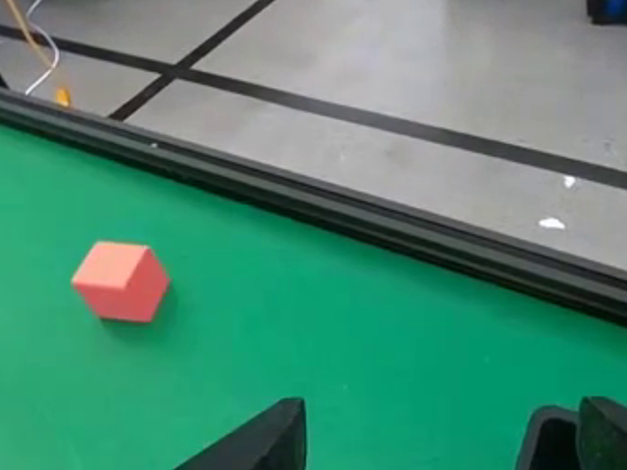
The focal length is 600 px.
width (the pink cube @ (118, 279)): 4.4 cm
